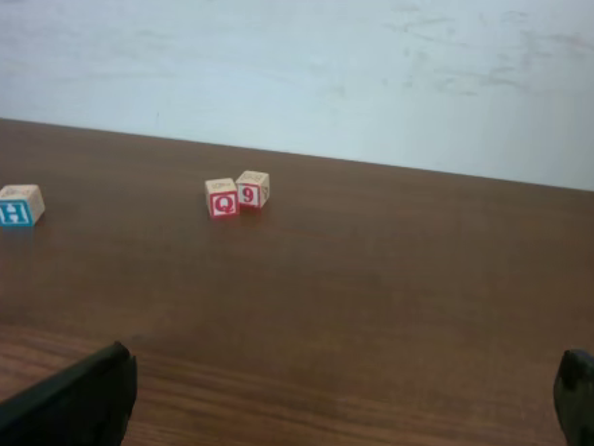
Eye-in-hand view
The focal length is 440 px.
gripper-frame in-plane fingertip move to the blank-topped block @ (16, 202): Left: 31 centimetres, then down: 9 centimetres.
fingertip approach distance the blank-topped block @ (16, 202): 30 centimetres.
